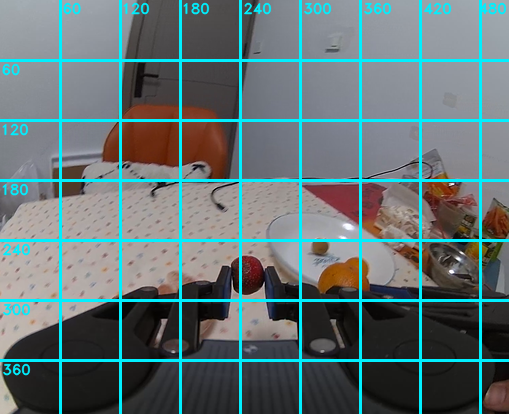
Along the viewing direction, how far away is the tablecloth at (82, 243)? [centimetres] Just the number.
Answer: 31.1
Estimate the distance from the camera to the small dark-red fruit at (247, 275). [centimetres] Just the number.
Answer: 15.1
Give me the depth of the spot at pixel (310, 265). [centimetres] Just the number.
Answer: 36.4
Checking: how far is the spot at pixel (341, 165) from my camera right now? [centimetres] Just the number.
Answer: 113.7
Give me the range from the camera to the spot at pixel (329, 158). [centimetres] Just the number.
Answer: 119.2
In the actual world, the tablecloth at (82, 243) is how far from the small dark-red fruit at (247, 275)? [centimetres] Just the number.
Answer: 29.9
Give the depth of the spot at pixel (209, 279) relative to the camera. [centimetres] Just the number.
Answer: 30.5
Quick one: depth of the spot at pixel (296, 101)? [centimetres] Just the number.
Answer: 132.5
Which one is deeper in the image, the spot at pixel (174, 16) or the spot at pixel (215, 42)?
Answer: spot at pixel (215, 42)
